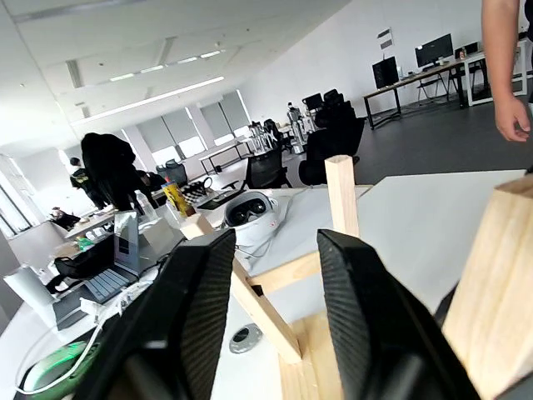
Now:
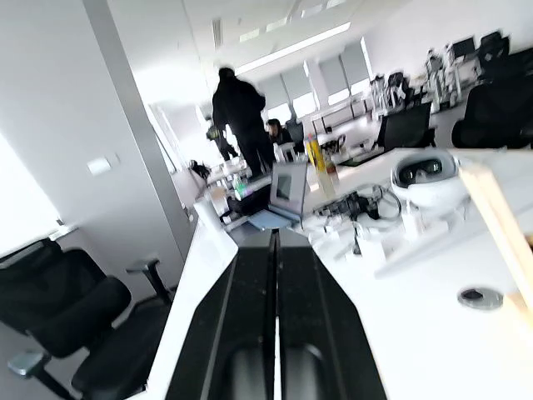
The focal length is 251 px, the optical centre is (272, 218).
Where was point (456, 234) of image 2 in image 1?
[255, 271]
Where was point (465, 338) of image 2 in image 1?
[218, 392]
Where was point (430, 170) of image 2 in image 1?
[256, 210]
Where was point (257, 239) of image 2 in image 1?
moved
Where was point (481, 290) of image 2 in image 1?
[250, 330]
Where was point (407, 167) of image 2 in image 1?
[236, 209]
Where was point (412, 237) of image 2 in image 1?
hidden
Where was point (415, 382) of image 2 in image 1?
out of view
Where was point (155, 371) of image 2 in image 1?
out of view
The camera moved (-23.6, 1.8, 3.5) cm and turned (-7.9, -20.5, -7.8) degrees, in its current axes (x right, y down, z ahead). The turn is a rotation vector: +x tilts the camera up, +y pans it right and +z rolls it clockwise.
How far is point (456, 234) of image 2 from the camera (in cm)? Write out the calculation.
Same point in image 1: (255, 271)
Lens distortion: small
Corrected for the turn = (255, 271) rotated by (7.9, 20.5, 7.8) degrees = (341, 240)
Shift in x = 341 - 456 = -115 px
Pixels from centre = 341 - 272 = 69 px
Depth = (focal length * move right - pixels from centre * move ahead) / shift = (251 * (-23.6) - 69 * 3.5) / (-115) = (-5923.6 - 241.5) / (-115) = -6165.1 / (-115) = 53.6 cm
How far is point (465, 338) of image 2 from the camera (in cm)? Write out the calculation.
Same point in image 1: (218, 392)
Lens distortion: small
Corrected for the turn = (218, 392) rotated by (7.9, 20.5, 7.8) degrees = (291, 339)
Shift in x = 291 - 465 = -174 px
Pixels from centre = 291 - 272 = 19 px
Depth = (focal length * move right - pixels from centre * move ahead) / shift = (251 * (-23.6) - 19 * 3.5) / (-174) = (-5923.6 - 66.5) / (-174) = -5990.1 / (-174) = 34.4 cm
